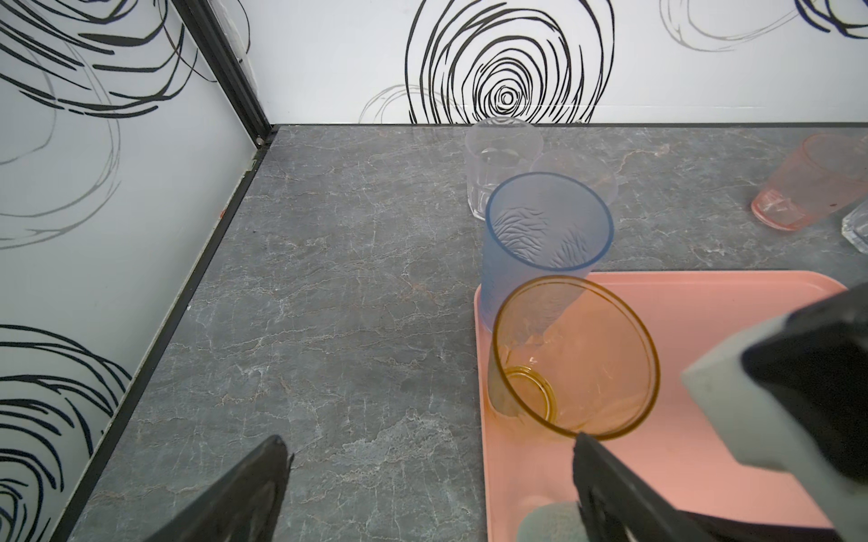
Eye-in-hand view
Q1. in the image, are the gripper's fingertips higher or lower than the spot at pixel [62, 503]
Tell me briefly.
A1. In the image, the gripper's fingertips appear higher than the spot at pixel [62, 503].

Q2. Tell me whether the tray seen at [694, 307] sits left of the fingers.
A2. No.

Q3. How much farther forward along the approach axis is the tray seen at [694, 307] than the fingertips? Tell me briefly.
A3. The tray seen at [694, 307]: 20.5 cm.

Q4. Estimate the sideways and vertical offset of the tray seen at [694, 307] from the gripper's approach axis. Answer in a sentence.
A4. You'd move 27.9 cm to the right and 8.3 cm down.

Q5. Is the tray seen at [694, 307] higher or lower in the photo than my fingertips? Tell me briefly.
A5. In the photo, the tray seen at [694, 307] appears higher than the fingertips.

